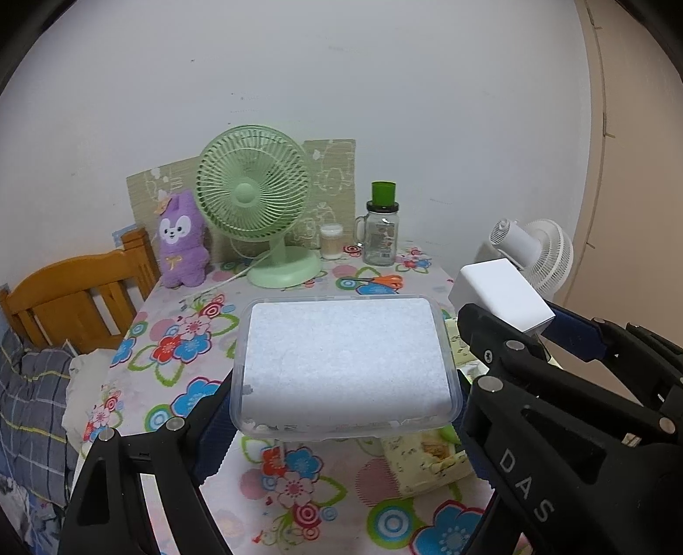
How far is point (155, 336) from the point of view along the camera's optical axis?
0.41m

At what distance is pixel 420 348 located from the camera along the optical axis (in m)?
0.10

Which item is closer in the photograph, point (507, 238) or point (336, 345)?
point (336, 345)

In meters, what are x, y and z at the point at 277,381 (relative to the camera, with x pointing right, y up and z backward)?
(-0.022, -0.035, -0.086)

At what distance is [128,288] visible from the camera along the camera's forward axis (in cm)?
60.8

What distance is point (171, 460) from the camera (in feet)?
0.16

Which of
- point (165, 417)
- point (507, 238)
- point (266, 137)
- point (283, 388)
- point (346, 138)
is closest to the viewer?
point (283, 388)

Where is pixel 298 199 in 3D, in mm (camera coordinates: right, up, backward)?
(-72, 132, -434)

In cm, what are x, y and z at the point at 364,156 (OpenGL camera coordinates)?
(5.7, 30.4, -62.4)

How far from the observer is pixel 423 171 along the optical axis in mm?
672

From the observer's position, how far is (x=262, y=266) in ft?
1.90

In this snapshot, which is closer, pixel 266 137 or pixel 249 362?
pixel 249 362

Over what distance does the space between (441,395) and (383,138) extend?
2.164 feet

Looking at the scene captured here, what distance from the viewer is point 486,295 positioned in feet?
0.37

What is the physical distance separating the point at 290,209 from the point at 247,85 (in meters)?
0.35

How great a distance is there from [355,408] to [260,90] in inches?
25.69

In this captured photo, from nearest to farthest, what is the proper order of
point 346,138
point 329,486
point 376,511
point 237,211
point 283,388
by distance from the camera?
point 283,388 < point 376,511 < point 329,486 < point 237,211 < point 346,138

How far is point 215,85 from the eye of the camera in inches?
17.70

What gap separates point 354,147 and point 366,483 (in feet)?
2.16

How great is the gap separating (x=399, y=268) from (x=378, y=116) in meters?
0.38

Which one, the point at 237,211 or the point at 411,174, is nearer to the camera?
the point at 237,211

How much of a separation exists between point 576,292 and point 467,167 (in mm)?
829

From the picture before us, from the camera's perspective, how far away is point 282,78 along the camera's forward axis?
19.00 inches
